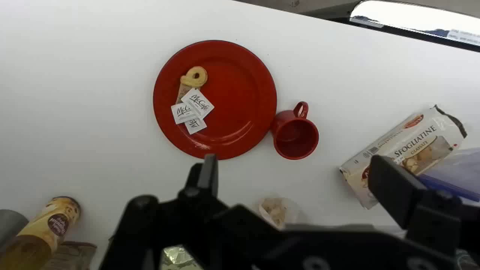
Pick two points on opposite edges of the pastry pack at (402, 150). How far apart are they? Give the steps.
Physical size ≈ 11.3 cm
Endpoints: (389, 131), (418, 174)
Size in the image = √((418 - 389)² + (174 - 131)²) = 52 px
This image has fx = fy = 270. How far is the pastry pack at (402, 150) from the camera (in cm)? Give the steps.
Depth = focal length × physical size / size in the image = 270 × 11.3 / 52 = 58.7 cm
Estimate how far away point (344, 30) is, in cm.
56.9
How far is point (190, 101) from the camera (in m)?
0.589
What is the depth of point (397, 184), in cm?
13.4
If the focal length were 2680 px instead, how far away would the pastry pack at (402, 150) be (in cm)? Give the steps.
Depth = focal length × physical size / size in the image = 2680 × 11.3 / 52 = 582.4 cm
